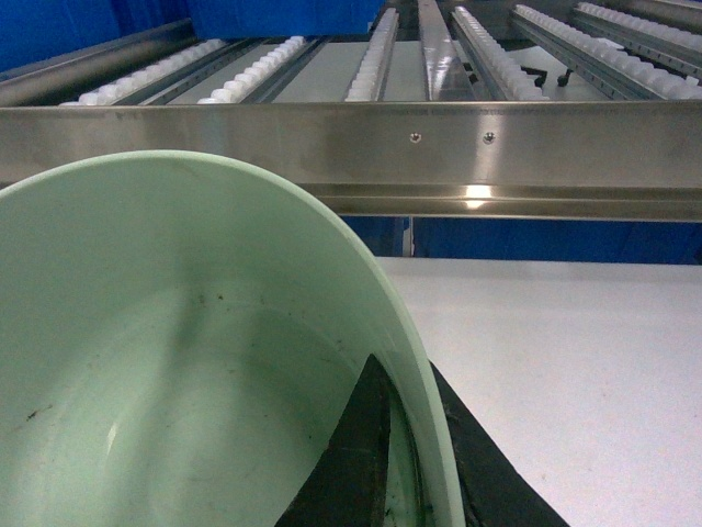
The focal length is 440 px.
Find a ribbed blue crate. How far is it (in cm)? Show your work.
Position in the image: (217, 19)
Endpoints: (192, 19), (373, 19)
Size in the image = 373 − 192 = 181 px
Real size ≈ 32.3 cm
Depth = focal length × real size ÷ size in the image = 440 × 32.3 ÷ 181 = 78.5 cm
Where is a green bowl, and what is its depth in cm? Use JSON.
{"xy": [195, 313], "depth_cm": 11.9}
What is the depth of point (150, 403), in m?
0.117
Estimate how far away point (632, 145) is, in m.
0.329
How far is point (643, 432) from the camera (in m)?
0.325
